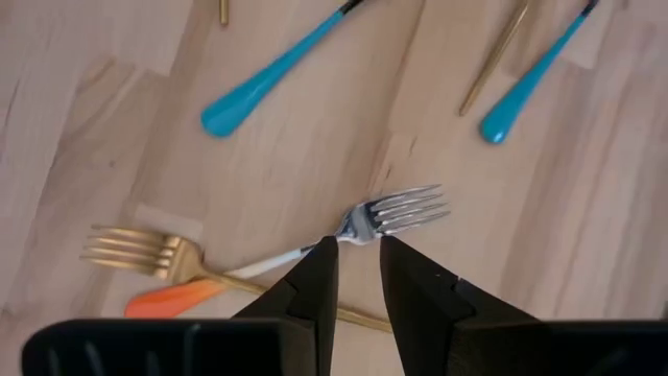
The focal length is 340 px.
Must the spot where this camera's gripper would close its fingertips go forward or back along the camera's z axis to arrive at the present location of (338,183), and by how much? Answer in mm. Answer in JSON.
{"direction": "forward", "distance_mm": 110}

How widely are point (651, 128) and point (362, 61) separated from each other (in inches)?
8.87

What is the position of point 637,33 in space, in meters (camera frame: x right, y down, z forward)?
(0.225, -0.115, 0.250)

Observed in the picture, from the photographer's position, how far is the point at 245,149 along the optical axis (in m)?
0.211

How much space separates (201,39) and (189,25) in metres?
0.011

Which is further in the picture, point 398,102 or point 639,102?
point 639,102

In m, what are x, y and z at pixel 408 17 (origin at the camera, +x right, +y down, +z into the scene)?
(0.050, -0.114, 0.225)

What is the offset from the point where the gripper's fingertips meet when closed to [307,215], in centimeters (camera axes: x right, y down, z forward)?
(-2.7, -0.2, 10.7)

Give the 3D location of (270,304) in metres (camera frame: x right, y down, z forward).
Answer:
(-0.012, 0.021, 0.063)

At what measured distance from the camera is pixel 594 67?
0.245 m

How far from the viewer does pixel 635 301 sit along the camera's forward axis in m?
0.253

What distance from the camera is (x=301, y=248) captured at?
0.216 m

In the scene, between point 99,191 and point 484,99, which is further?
point 484,99

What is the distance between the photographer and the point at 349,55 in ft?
0.719

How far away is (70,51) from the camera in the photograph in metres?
0.196

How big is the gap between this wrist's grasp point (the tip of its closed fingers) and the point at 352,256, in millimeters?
115

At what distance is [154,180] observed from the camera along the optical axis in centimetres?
20.3

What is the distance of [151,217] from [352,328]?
0.143 metres

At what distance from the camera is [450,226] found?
23.1 centimetres

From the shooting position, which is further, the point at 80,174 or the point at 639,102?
the point at 639,102

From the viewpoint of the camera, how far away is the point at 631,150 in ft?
0.822

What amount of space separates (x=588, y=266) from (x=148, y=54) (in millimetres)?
330

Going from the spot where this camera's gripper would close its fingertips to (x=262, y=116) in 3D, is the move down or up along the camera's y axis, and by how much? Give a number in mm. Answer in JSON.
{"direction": "up", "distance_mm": 64}

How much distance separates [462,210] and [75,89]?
252 mm

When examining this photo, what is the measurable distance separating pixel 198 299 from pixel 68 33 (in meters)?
0.173
